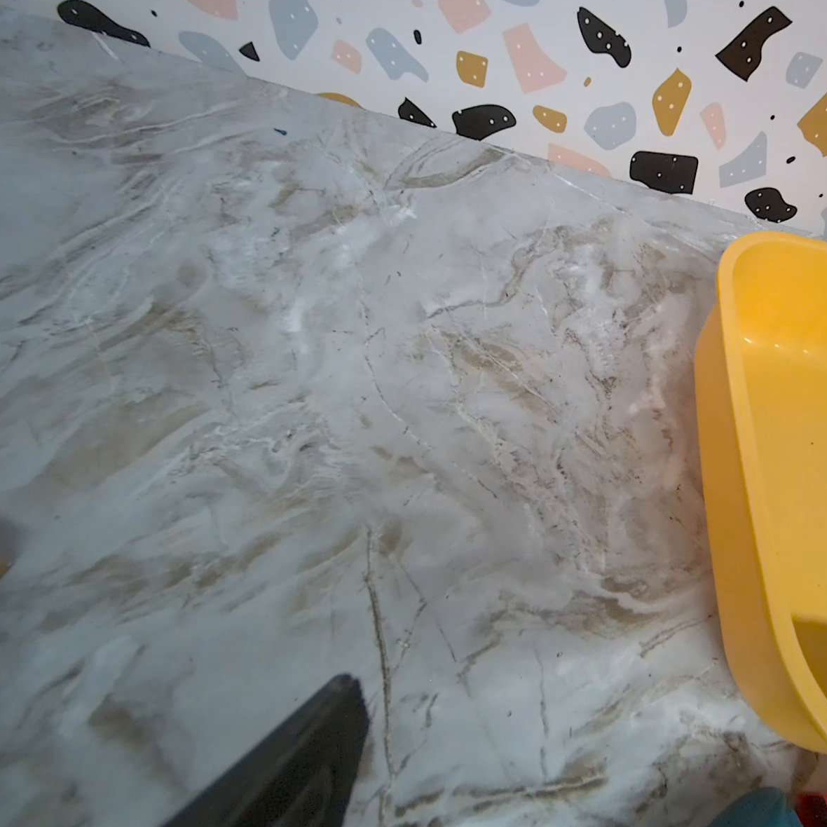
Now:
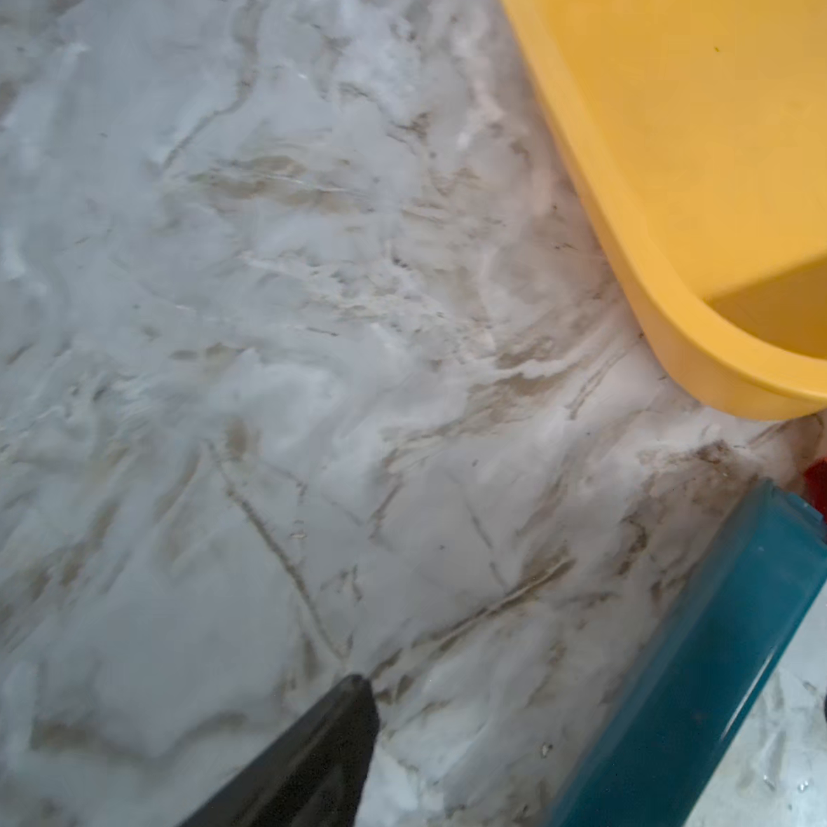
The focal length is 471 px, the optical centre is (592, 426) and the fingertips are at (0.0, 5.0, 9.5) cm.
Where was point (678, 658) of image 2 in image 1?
out of view
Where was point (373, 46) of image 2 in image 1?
[597, 318]
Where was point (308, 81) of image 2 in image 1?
[547, 315]
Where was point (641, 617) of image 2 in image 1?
out of view
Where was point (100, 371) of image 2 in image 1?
[315, 430]
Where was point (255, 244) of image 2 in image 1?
[467, 401]
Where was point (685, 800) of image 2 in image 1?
out of view
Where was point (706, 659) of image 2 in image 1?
out of view
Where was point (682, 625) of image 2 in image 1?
out of view
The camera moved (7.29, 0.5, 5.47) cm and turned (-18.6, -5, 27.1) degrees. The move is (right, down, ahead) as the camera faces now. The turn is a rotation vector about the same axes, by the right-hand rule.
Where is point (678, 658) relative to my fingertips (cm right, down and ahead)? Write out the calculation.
In image 1: out of view, so can't triangulate
Depth by eye ≈ 12.3 cm
Right of the camera ≈ 2.2 cm
Down from the camera ≈ 5.6 cm
Offset = (right, down, depth) − fingertips = (2.2, 5.6, 12.3) − (0.0, 5.0, 9.5) = (2.2, 0.6, 2.8) cm
Between the fingers? no
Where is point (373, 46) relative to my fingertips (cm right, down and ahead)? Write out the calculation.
In image 1: (597, 318)
Lens distortion: small
Corrected for the turn = (597, 318) rotated by (18.6, 5, -27.1) degrees = (545, 145)
Parallax in x = 545 − 373 = 172 px
Pixels from centre = 545 − 592 = -47 px
Depth = (focal length × move right − pixels from centre × move ahead) / parallax = (471 × 7.29 − (-47) × 5.47) / 172 = (3433.59 − (-257.09)) / 172 = 3690.68 / 172 = 21.5 cm
Right of the camera ≈ -10.0 cm
Down from the camera ≈ -16.3 cm
Offset = (right, down, depth) − fingertips = (-10.0, -16.3, 21.5) − (0.0, 5.0, 9.5) = (-10.0, -21.3, 12.0) cm
Between the fingers? no
